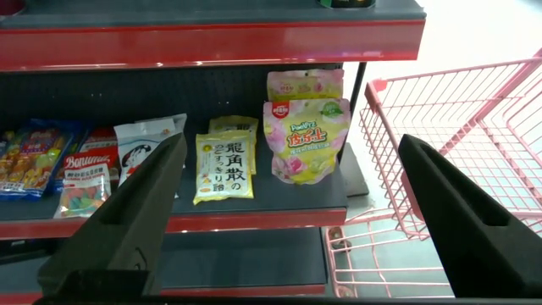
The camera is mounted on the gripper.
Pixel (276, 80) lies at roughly 577 mm from the camera.
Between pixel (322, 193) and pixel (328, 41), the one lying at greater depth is pixel (322, 193).
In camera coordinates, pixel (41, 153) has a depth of 659 mm.
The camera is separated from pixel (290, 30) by 270 mm.
